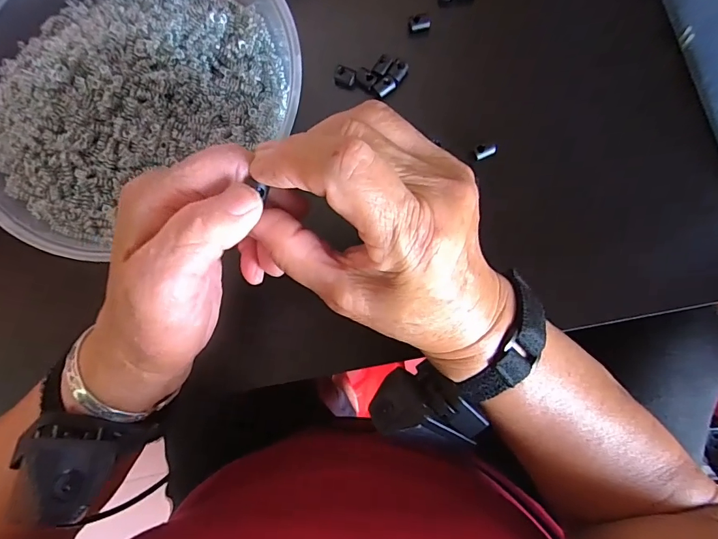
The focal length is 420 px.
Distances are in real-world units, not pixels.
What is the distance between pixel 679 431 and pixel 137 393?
363 millimetres

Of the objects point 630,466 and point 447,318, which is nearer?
point 447,318

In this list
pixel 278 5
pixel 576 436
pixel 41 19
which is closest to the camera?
pixel 576 436

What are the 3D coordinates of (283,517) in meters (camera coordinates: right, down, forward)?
(-0.041, 0.134, 0.230)

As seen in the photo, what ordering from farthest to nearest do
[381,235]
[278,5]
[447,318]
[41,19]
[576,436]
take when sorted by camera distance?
[41,19] → [278,5] → [576,436] → [447,318] → [381,235]

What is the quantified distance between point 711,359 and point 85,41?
1.559 feet

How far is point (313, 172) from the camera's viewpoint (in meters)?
0.14

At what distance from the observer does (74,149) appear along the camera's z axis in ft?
0.91

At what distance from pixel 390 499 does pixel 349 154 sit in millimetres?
208

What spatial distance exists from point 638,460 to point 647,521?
0.109 ft

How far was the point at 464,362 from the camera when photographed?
0.21 metres

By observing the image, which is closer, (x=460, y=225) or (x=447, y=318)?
(x=460, y=225)

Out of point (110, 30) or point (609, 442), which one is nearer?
point (609, 442)

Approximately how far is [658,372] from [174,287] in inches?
13.11

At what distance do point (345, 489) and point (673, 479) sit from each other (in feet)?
0.62

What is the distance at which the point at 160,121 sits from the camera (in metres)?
0.28

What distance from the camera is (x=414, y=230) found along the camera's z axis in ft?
0.48

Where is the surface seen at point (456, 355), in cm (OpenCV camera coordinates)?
(4.8, 4.2, 20.9)

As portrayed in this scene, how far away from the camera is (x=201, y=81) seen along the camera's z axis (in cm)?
29.4

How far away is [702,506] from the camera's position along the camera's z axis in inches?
9.61

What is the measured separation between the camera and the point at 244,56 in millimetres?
301

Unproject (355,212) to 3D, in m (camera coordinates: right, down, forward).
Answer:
(-0.001, -0.019, 0.140)

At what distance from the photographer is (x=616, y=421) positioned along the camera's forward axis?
0.24 m
